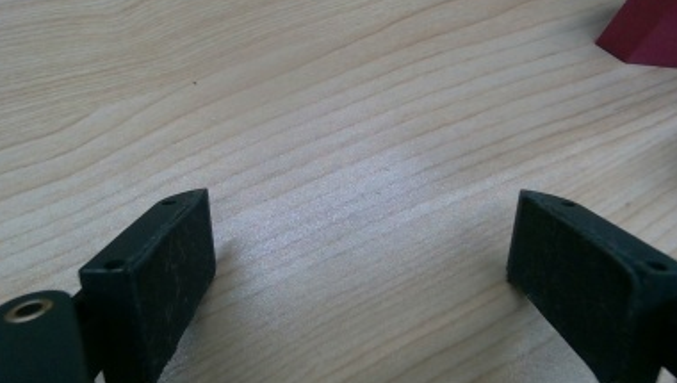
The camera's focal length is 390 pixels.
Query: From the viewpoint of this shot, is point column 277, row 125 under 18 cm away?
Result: yes
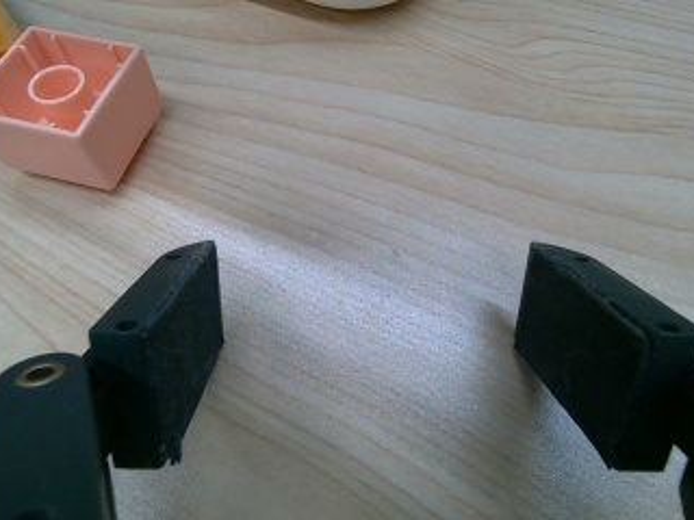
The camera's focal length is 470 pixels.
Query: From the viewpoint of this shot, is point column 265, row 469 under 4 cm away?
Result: no
